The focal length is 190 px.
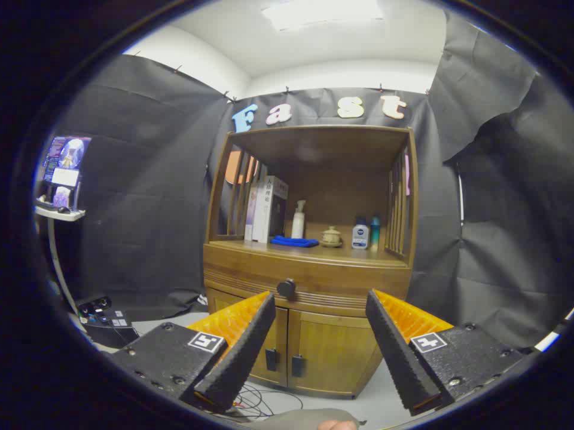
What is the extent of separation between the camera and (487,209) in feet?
1.551

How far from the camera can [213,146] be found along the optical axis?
1406mm

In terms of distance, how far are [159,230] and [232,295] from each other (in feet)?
3.118

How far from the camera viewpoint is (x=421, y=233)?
80.5cm

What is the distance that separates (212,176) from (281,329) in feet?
4.195

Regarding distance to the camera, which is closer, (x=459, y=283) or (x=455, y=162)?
(x=459, y=283)

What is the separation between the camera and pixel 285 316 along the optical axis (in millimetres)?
420

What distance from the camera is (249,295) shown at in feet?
1.475

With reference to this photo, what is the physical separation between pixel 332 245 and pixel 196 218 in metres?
1.074

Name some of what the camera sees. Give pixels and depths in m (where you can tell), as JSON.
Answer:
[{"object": "brown wooden cabinet", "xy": [318, 334], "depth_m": 0.387}, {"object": "screen", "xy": [64, 174]}, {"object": "black box", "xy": [106, 322]}, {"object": "folded blue cloth", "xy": [295, 241], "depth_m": 0.656}, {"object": "dark round knob", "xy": [286, 288], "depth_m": 0.382}, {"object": "small ceramic pot", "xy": [330, 236], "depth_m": 0.680}]

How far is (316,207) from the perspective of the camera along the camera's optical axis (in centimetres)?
79.1

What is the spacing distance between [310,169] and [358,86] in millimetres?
1097

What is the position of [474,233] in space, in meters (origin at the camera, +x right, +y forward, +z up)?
(0.840, 0.555, -0.094)

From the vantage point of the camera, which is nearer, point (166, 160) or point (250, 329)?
point (250, 329)

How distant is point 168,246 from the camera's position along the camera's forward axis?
113.4 centimetres

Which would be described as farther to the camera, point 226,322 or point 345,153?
point 345,153

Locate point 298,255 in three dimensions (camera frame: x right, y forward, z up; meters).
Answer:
(0.026, 0.458, -0.112)

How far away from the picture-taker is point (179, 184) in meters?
1.196
